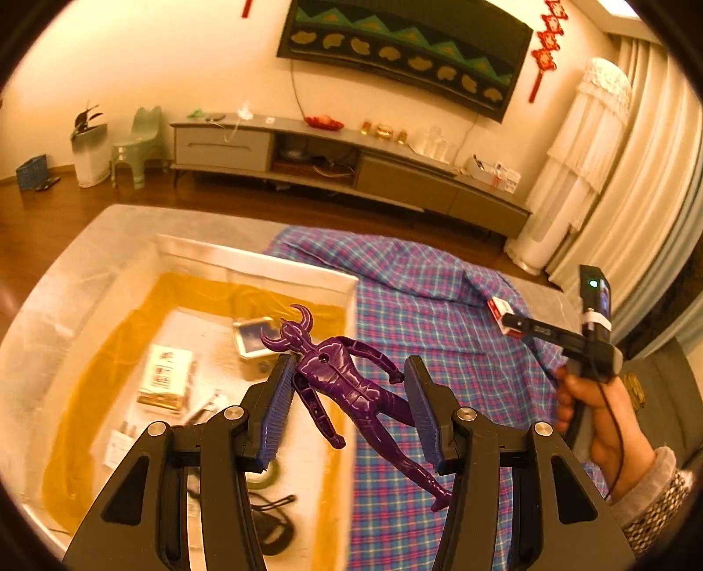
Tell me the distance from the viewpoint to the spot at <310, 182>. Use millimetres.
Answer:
1395 millimetres
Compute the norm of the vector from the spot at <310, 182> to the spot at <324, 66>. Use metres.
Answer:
0.747 metres
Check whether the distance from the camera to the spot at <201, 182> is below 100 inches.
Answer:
yes
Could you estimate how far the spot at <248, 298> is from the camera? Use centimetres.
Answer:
28.1 centimetres
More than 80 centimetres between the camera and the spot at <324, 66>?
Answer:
yes
